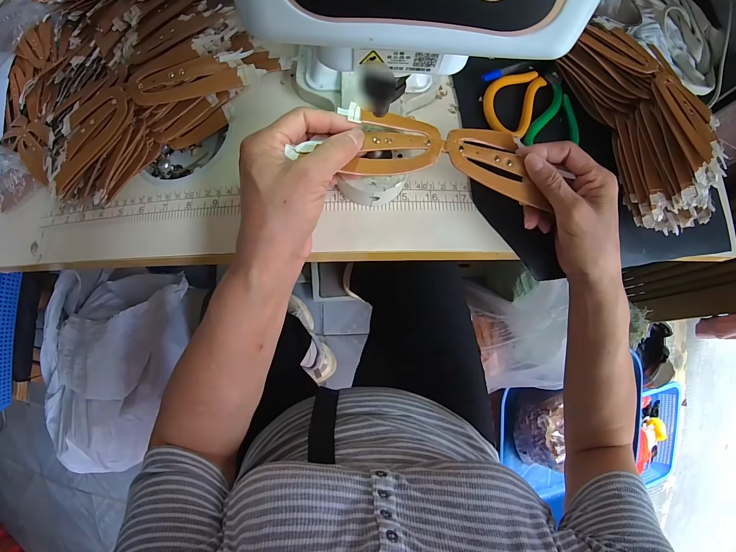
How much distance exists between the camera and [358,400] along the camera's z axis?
1.312 ft

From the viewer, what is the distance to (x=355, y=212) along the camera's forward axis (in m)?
0.289

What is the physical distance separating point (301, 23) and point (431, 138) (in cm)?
18.9

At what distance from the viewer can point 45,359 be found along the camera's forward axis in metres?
0.451

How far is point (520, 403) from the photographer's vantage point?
931 millimetres

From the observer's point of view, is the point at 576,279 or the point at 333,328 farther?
the point at 333,328

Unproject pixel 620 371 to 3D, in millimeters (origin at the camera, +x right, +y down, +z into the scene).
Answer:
(224, 84, 258)

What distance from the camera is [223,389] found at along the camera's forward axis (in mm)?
244

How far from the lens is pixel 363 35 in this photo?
0.275ft

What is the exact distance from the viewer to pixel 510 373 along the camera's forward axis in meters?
0.794

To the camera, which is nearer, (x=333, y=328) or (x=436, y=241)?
(x=436, y=241)

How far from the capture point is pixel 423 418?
382 millimetres

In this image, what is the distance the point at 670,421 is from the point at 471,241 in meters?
1.601

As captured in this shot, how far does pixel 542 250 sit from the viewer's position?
286 mm

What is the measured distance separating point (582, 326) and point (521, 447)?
0.787 meters

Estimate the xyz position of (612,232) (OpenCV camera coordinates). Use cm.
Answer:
(18.2, -3.3, 22.6)

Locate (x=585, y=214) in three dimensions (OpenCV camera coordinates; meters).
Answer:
(0.154, -0.044, 0.224)

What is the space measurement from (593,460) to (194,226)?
1.406 feet

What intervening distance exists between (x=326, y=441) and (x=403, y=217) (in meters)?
0.216

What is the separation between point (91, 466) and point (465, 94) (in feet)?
2.375
